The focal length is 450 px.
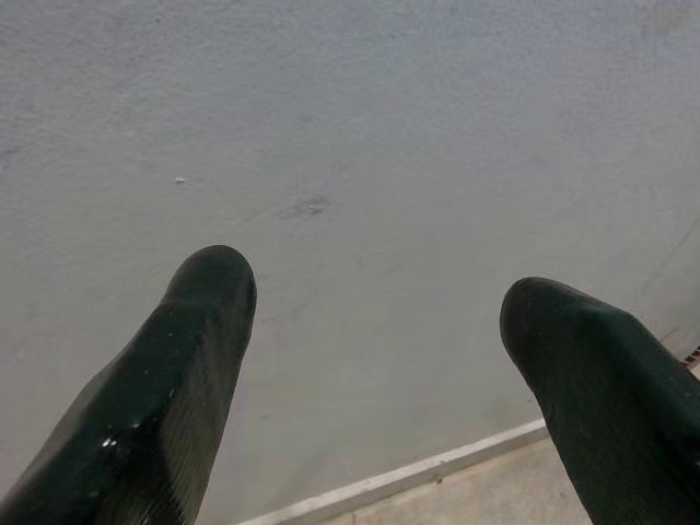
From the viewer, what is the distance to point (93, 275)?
0.273 metres

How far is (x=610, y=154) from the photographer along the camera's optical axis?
0.357 metres

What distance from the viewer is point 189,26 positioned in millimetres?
199

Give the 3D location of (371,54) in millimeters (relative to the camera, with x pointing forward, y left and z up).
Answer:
(236, -10, 109)

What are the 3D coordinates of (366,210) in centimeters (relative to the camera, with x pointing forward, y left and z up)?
(31.1, -1.0, 3.4)

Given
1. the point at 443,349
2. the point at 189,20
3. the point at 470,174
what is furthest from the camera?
the point at 443,349

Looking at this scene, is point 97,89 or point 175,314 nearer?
point 175,314

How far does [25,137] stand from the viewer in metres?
0.208

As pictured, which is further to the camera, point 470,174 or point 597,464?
point 470,174

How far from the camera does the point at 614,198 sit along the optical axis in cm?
39.8

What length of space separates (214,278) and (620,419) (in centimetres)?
7.3

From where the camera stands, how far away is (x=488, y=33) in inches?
9.84

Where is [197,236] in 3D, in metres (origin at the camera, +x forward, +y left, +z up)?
(0.279, 0.098, 0.014)

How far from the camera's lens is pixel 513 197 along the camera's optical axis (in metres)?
0.353

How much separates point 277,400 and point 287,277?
174 mm

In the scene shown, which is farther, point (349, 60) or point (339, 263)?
point (339, 263)

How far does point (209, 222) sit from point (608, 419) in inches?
9.78

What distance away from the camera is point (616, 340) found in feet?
0.228

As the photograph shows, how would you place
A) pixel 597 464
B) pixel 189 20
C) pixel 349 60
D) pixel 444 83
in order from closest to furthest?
pixel 597 464
pixel 189 20
pixel 349 60
pixel 444 83

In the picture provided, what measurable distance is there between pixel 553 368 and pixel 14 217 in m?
0.266

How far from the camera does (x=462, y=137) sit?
0.295m

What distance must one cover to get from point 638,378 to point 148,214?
255 millimetres

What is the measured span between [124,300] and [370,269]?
0.178 metres
